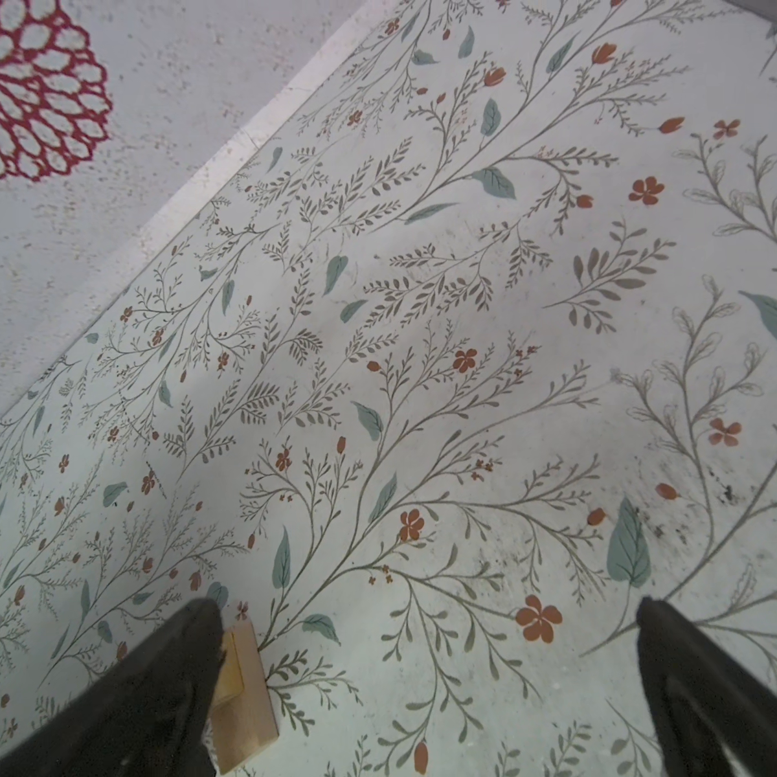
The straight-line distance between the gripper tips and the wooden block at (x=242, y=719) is 7.6 inches.
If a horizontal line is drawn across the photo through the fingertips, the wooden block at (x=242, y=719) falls below it.
